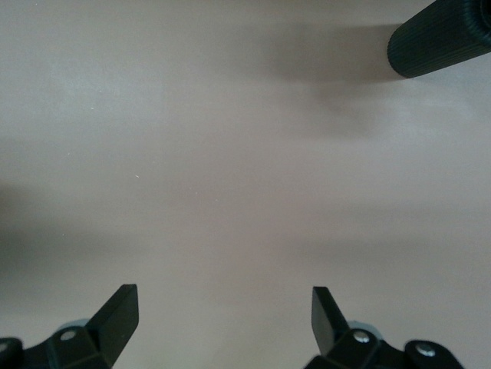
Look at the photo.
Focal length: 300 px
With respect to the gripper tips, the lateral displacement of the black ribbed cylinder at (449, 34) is 26.3 cm to the right.
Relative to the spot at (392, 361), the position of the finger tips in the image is higher.
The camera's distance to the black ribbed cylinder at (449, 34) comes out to 36.5 cm.
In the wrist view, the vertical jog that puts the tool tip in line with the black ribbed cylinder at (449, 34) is 22.3 cm up.
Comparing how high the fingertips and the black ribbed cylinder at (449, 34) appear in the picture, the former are lower.
